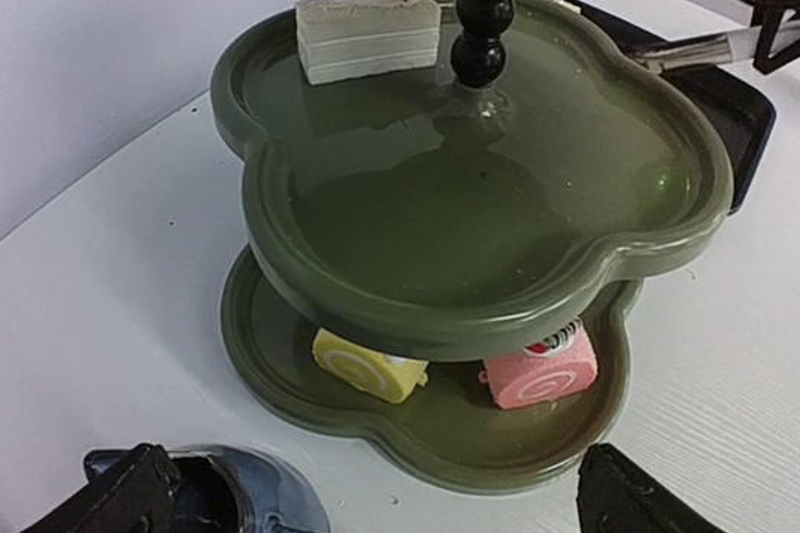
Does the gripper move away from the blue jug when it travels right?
yes

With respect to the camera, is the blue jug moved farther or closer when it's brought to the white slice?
farther

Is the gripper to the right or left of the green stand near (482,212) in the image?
left

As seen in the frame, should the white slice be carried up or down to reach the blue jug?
down

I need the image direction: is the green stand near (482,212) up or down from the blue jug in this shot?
up

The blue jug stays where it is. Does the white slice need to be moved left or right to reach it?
left

